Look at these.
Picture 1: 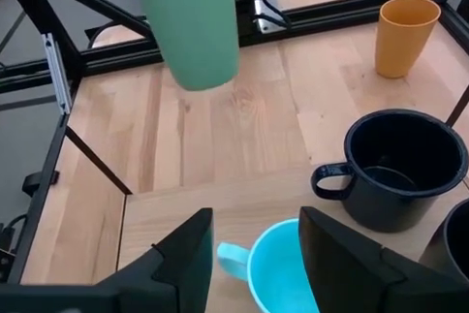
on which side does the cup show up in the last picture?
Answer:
right
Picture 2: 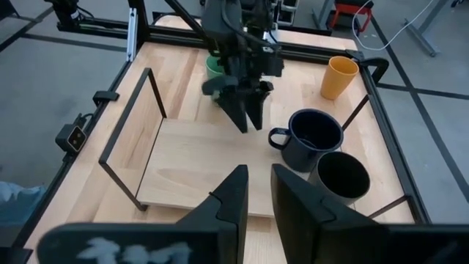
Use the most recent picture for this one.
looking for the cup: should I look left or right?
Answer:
right
